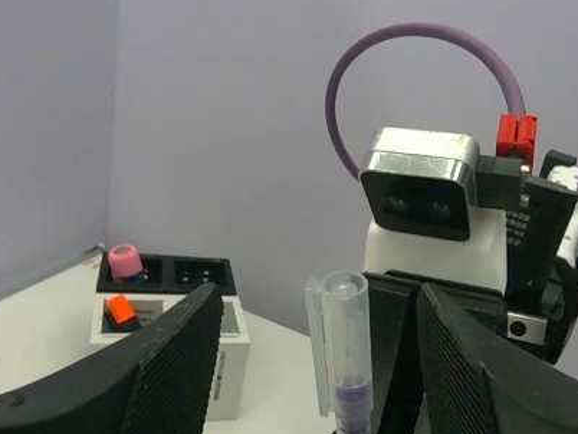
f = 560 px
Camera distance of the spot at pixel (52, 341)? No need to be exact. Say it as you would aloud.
eight hundred fifty-five millimetres
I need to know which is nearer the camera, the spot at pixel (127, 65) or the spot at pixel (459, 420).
the spot at pixel (459, 420)
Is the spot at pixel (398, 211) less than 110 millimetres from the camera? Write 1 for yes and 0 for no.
0
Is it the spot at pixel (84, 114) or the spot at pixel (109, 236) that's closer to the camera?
the spot at pixel (84, 114)
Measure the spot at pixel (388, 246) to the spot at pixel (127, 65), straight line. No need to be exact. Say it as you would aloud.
nine hundred twenty-six millimetres
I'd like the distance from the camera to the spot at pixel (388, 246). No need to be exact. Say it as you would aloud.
two hundred thirty-five millimetres
